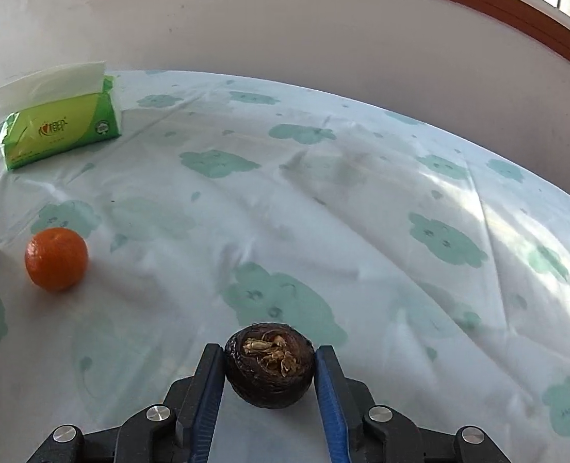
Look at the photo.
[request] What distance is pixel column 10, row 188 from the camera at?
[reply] Pixel column 10, row 188 sits about 21.6cm away.
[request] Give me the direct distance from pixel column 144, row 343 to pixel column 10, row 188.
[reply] 23.4cm
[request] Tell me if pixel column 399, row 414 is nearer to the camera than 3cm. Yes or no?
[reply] No.
